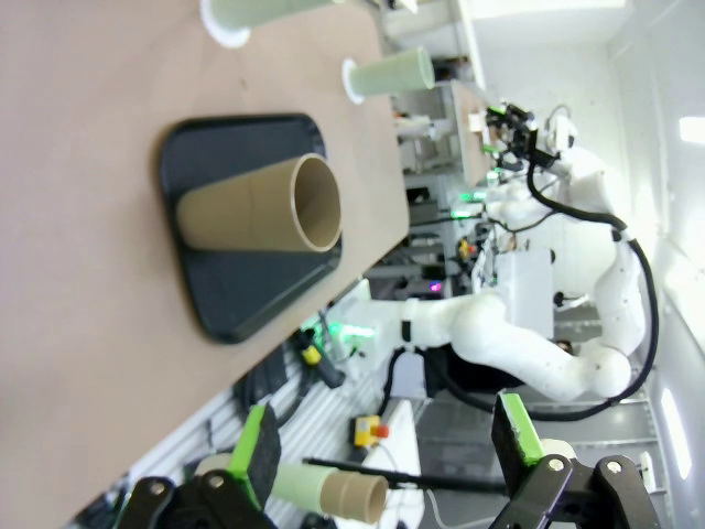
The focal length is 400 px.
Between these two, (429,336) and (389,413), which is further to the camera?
(389,413)

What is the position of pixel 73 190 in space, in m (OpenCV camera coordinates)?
(-0.241, -0.069, 0.284)

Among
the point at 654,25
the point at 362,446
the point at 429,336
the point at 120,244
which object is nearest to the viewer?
the point at 120,244

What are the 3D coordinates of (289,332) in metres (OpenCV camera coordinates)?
(-0.090, 0.089, 0.567)

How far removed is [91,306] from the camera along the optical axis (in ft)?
0.992

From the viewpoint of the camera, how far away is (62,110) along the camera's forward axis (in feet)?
0.870

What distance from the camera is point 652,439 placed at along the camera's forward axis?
2670 millimetres

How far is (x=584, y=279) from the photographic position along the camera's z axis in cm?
467.8

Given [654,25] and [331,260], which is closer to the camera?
[331,260]

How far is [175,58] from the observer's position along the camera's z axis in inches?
14.82

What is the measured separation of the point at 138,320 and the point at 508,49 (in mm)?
5338

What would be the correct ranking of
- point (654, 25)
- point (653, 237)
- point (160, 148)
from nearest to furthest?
point (160, 148) < point (654, 25) < point (653, 237)

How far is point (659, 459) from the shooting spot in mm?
2396

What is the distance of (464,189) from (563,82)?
10.487 ft

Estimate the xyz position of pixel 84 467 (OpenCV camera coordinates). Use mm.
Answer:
(-241, 178, 273)

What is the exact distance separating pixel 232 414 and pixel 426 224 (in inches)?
67.92

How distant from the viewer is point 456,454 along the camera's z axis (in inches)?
138.49

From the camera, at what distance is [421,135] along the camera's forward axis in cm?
213.2

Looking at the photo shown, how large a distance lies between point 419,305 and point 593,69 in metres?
5.028

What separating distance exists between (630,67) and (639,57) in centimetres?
33.8

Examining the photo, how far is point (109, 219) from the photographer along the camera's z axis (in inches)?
12.63

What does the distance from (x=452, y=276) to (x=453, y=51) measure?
9.611 ft

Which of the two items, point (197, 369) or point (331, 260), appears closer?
point (197, 369)
